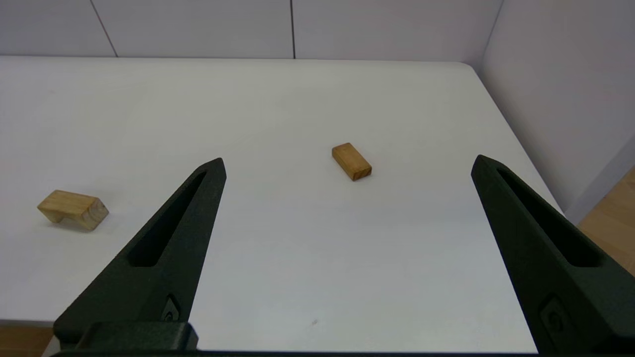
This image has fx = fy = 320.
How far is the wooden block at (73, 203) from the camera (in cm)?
37.7
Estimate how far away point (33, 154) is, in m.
0.473
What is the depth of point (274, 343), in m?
0.280
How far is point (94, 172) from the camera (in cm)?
44.3
